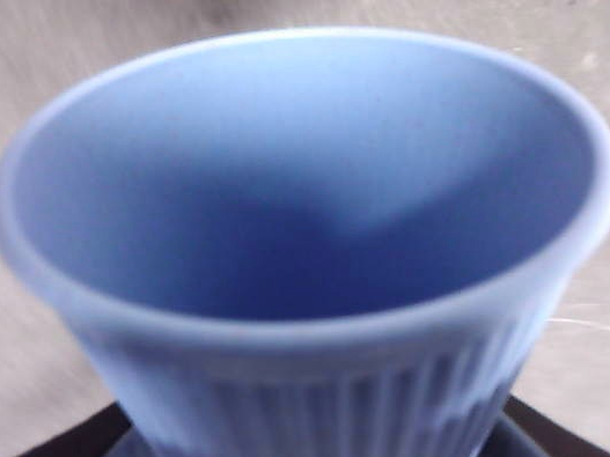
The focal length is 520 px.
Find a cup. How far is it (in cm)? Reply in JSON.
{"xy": [306, 240], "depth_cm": 12.4}
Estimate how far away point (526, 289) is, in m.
0.054
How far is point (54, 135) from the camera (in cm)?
8.1
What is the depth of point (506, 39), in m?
0.300
